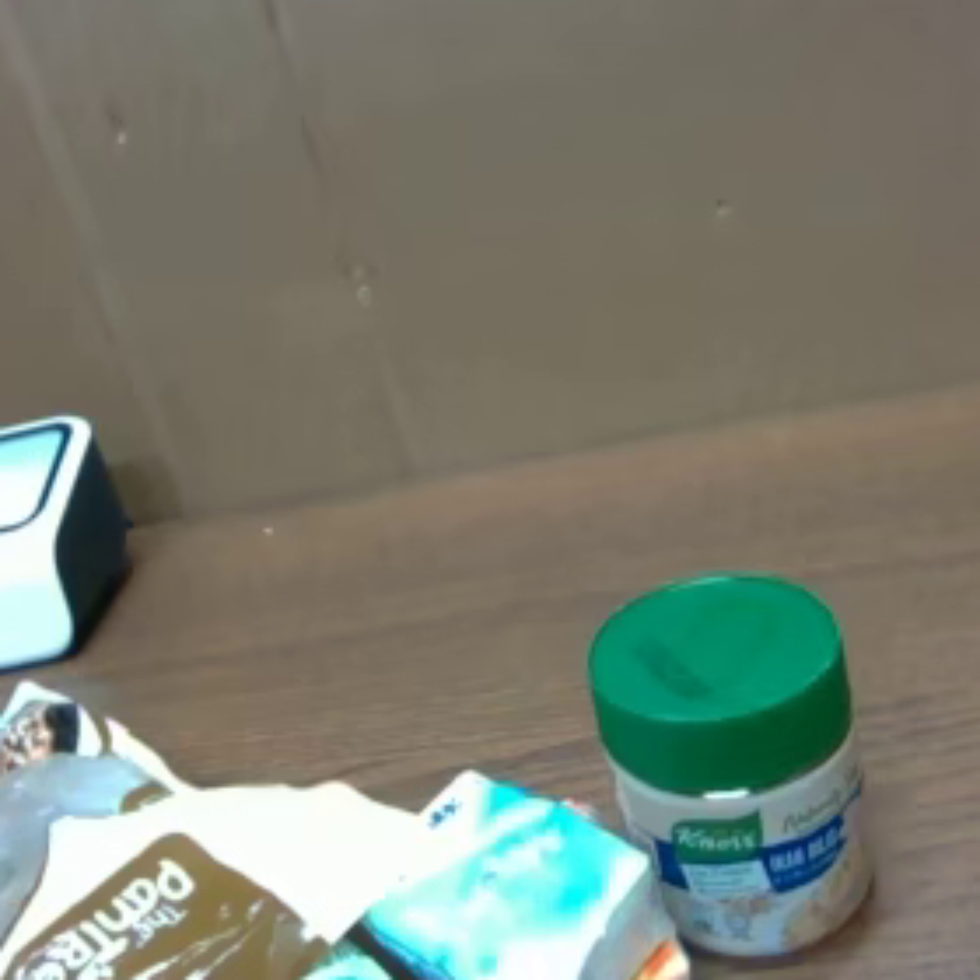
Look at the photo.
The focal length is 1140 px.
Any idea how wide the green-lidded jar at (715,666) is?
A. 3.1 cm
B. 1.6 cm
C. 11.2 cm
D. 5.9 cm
D
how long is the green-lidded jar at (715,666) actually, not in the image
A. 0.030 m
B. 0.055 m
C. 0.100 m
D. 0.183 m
C
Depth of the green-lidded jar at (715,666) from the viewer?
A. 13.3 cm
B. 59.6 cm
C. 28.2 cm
C
